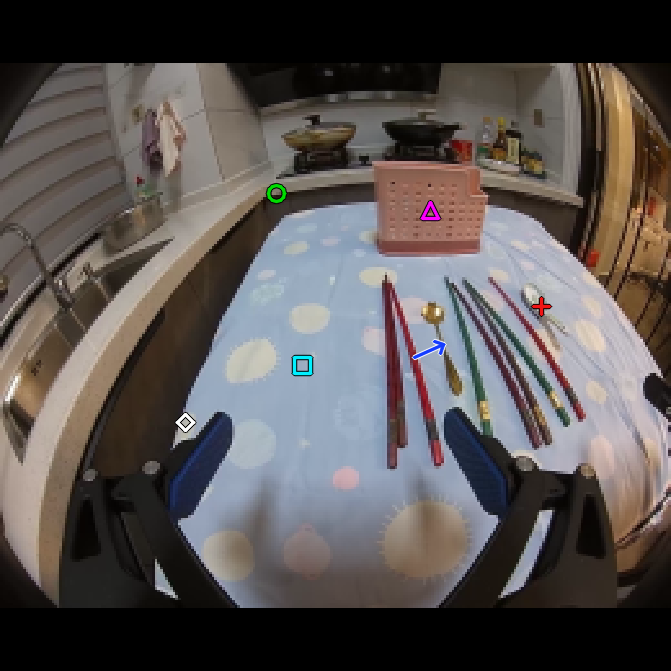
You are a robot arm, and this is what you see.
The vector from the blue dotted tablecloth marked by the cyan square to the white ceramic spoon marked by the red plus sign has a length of 32.4 centimeters.
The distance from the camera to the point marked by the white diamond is 22.3 centimeters.
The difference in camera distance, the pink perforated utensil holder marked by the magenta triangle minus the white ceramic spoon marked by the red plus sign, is 7.0 centimeters.
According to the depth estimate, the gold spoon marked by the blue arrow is 25.6 centimeters from the camera.
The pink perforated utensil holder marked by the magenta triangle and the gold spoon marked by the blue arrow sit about 22.0 centimeters from each other.
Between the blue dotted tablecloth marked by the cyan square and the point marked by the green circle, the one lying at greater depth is the point marked by the green circle.
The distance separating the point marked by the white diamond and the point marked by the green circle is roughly 79.6 centimeters.
